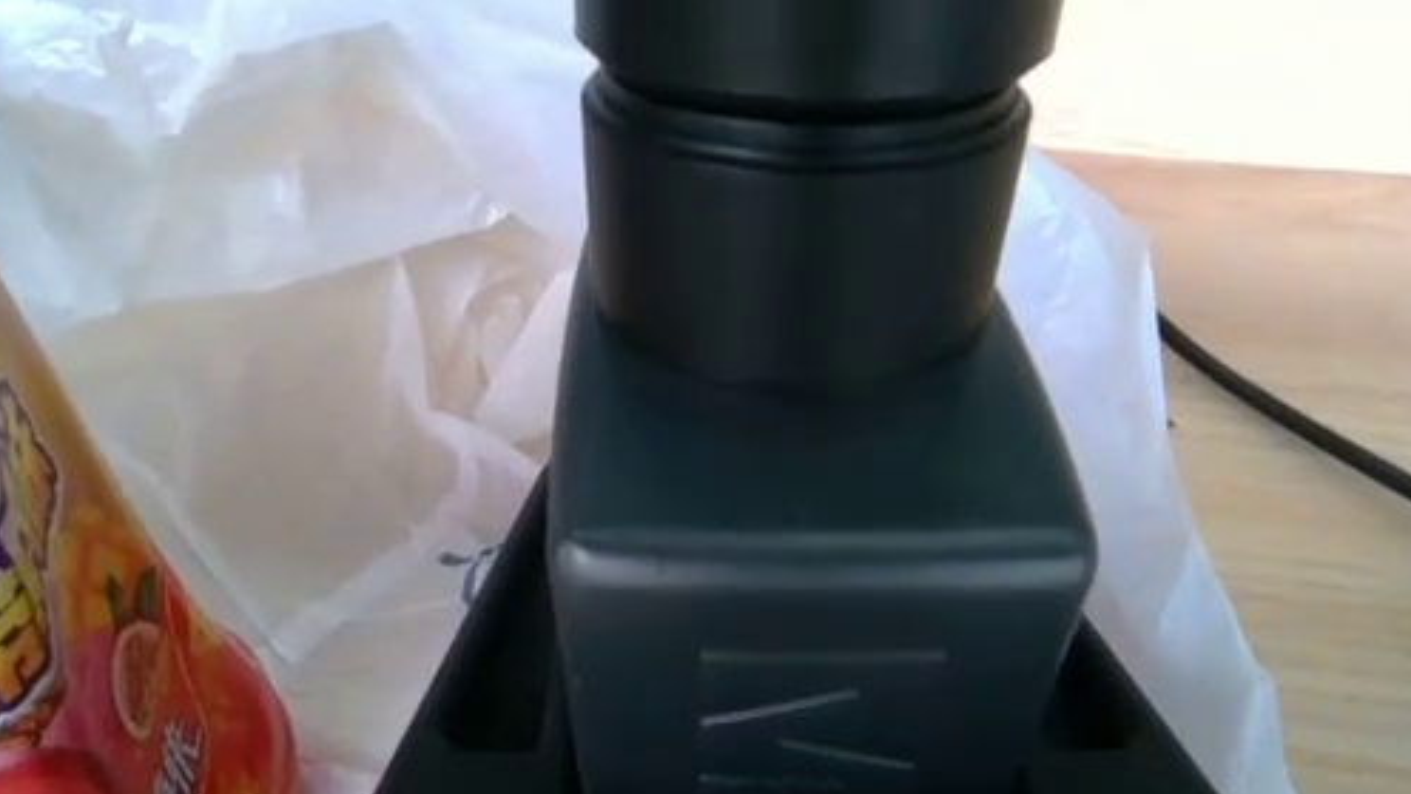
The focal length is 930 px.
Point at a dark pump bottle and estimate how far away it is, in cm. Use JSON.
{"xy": [820, 542], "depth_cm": 5.8}
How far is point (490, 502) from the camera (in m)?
0.188
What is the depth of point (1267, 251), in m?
0.277
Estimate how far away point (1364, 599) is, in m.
0.175
